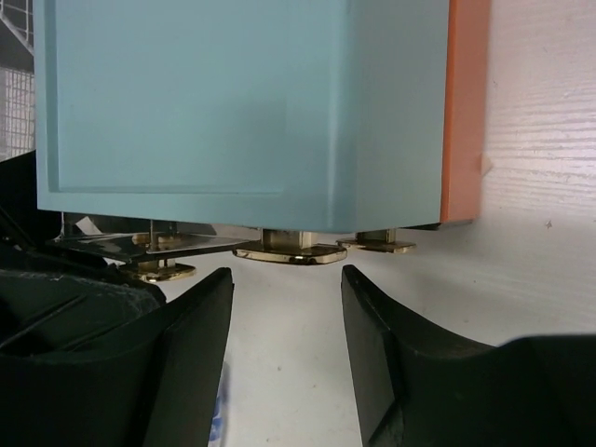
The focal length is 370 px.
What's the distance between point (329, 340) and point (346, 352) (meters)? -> 0.015 metres
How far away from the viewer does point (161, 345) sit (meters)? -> 0.074 metres
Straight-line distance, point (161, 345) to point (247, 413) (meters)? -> 0.267 metres
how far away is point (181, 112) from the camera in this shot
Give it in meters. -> 0.107 metres
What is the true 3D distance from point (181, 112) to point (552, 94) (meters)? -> 0.171 metres
